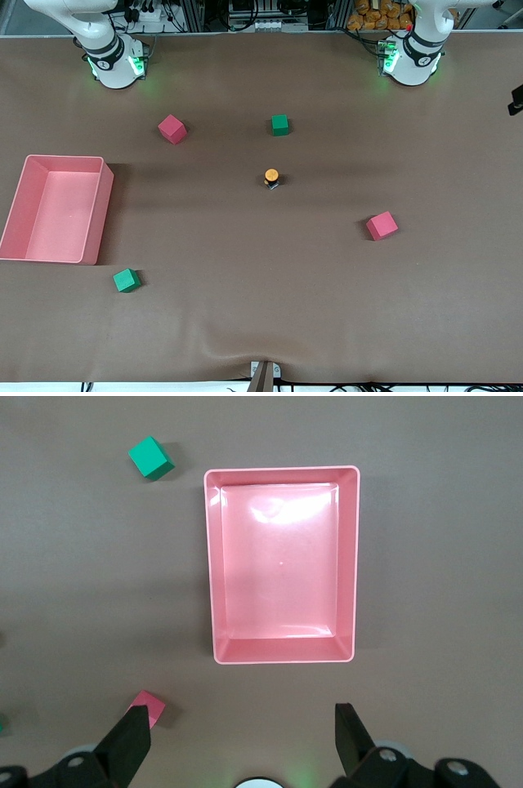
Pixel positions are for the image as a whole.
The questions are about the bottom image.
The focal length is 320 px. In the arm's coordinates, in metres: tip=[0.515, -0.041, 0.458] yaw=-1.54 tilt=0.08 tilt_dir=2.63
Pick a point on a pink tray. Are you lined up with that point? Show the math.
Pink tray: at (211, 559)
Spot straight below the gripper: (265, 579)
Error right in the picture ≈ -0.089 m
Error up in the picture ≈ 0.047 m
Picture right, in the arm's axes = (cos(yaw), sin(yaw)) = (cos(-1.54), sin(-1.54)) = (0.031, -1.000)
Picture up, in the arm's axes = (-sin(yaw), cos(yaw)) = (1.000, 0.031)
Move = error right × picture right + error up × picture up = -0.089 × (0.031, -1.000) + 0.047 × (1.000, 0.031) = (0.044, 0.090) m
New position = tip + move = (0.515, -0.041) + (0.044, 0.090) = (0.559, 0.049) m
Distance to move = √(0.044² + 0.090²) = 0.100 m
Lined up (within 0.02 m)? 0.100 ≥ 0.02, so no
